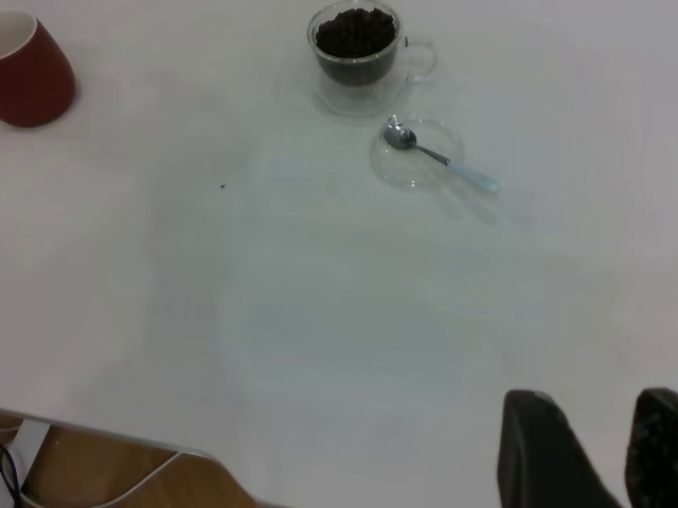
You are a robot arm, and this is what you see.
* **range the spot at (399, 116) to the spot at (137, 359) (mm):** 325
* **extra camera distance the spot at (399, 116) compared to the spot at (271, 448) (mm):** 157
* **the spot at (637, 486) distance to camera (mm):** 126
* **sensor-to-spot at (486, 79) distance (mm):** 634
